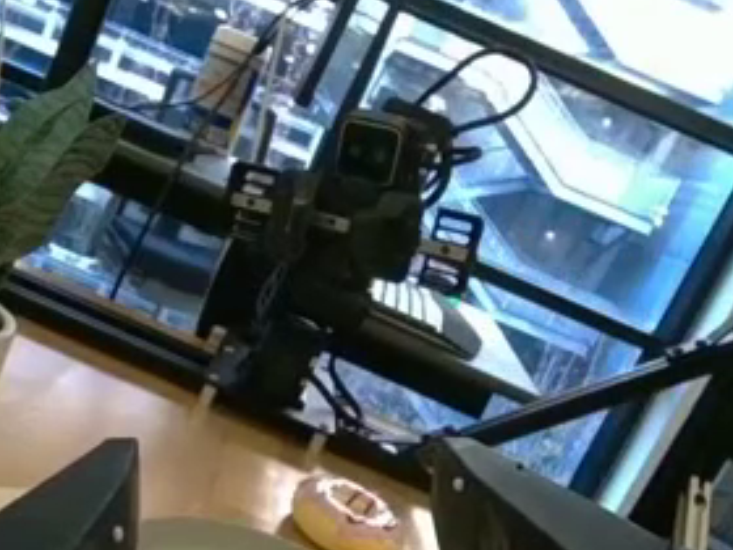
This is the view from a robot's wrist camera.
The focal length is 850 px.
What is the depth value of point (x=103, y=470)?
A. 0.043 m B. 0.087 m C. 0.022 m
B.

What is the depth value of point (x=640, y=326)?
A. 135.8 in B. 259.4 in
A.

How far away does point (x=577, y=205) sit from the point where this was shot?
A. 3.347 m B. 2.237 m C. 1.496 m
A.

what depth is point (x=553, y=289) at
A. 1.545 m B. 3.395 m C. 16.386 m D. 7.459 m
B.

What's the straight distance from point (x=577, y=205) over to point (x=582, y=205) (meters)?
0.019 m

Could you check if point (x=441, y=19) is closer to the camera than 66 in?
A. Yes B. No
B.

